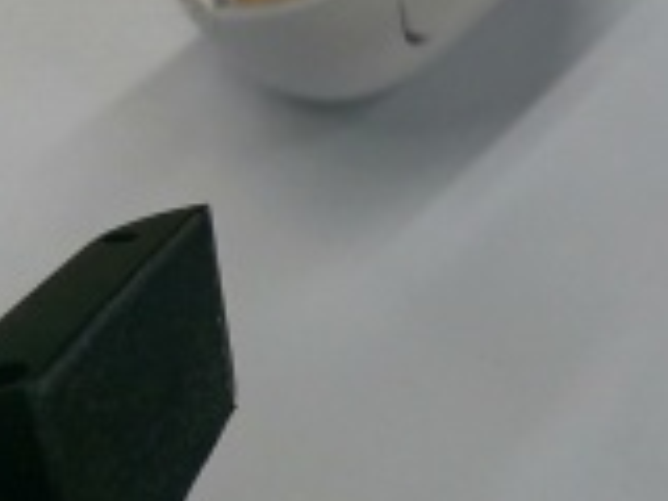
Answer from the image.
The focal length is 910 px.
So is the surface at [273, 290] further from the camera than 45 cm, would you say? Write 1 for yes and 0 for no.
0

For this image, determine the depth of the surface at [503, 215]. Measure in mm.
Roughly 240 mm.

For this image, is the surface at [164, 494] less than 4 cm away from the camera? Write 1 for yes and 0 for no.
0

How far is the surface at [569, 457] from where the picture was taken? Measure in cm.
Roughly 20.6 cm.

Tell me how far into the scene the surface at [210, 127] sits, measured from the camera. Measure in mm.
Roughly 268 mm.

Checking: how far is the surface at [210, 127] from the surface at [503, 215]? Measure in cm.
Roughly 8.7 cm.

